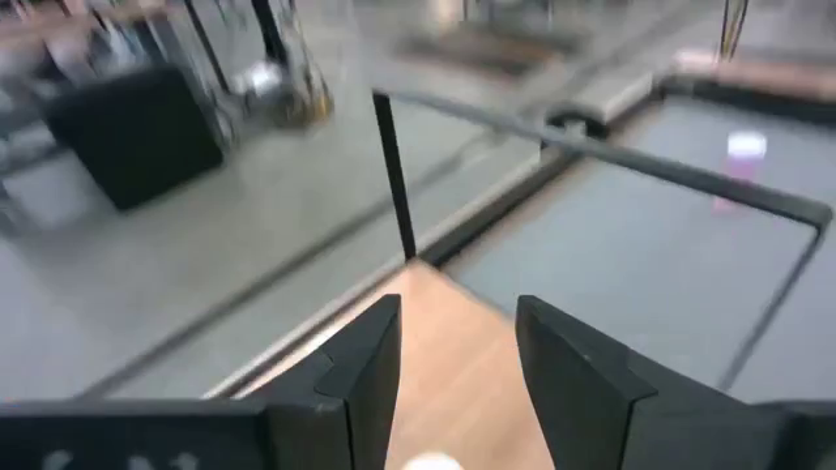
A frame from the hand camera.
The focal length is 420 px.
Input: Break down the path from the hand to the pink bottle located at (747, 142) into its three gripper-frame parts. (Unit: cm)
Output: 26.7 centimetres to the right, 1.1 centimetres up, 26.8 centimetres forward.
